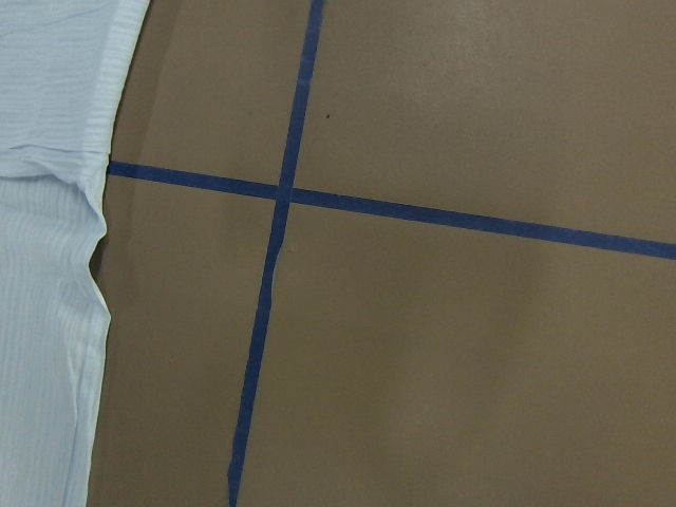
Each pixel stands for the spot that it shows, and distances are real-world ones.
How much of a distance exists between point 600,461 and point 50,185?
0.41 metres

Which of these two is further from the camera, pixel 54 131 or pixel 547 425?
pixel 54 131

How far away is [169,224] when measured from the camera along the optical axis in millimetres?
336

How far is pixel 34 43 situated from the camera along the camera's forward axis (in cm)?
34.6

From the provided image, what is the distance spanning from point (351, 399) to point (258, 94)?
0.22 m

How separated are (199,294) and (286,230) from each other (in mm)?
74

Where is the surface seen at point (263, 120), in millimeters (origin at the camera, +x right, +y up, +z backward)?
(-52, 90, -335)

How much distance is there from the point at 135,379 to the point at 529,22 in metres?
0.36

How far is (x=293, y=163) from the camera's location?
0.33 metres

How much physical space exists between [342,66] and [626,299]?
0.24 meters

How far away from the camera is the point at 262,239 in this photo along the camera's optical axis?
1.086ft

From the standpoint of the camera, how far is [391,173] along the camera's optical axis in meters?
0.33

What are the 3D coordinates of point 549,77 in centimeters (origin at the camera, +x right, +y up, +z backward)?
(13.9, 11.6, -32.3)

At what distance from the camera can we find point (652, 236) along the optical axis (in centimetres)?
31.5

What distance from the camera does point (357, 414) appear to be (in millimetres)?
321

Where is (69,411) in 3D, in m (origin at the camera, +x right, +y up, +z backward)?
(-0.183, -0.108, -0.330)

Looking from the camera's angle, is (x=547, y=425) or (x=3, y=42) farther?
(x=3, y=42)

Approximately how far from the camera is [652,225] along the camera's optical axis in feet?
1.03

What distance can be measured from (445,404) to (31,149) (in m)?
0.33

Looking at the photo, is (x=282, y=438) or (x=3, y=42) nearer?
(x=282, y=438)

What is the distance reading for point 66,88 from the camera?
1.106 ft
